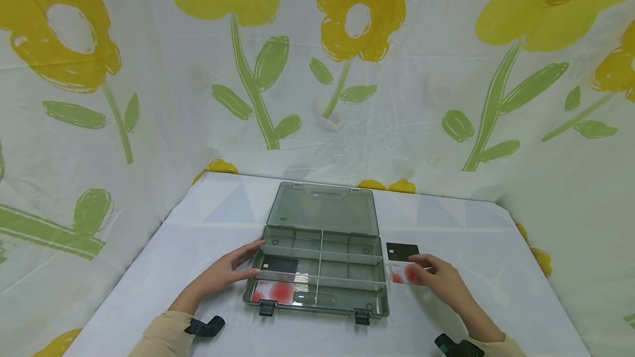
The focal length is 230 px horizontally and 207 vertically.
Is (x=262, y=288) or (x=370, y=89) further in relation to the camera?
(x=370, y=89)

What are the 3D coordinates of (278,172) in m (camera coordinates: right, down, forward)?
(-0.141, -0.018, 0.793)

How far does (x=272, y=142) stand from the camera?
0.706 metres

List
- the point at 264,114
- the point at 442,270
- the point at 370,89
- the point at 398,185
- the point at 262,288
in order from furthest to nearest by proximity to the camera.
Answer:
the point at 398,185 → the point at 264,114 → the point at 370,89 → the point at 262,288 → the point at 442,270

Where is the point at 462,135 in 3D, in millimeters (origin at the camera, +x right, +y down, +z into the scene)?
(382, -126, 623)

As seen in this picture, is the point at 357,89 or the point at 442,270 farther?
the point at 357,89

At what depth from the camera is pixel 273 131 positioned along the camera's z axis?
0.676m

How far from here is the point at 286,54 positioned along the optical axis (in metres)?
0.533

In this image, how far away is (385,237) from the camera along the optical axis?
25.50 inches

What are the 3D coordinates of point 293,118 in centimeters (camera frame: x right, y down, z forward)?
(-7.2, -18.4, 64.8)

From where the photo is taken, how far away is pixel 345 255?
0.595m

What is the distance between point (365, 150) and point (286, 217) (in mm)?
316

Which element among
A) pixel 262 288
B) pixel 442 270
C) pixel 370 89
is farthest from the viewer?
pixel 370 89

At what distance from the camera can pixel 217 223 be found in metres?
0.639

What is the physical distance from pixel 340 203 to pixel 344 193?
0.045 meters

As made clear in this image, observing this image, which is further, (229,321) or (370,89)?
(370,89)

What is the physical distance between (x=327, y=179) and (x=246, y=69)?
41.9cm

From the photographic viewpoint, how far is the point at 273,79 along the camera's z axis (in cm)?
57.5

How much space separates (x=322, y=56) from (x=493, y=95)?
0.412 metres

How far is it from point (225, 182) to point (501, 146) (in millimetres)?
821

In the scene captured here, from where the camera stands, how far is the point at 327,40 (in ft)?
1.679

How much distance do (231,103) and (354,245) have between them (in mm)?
536

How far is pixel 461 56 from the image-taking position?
50.2 centimetres
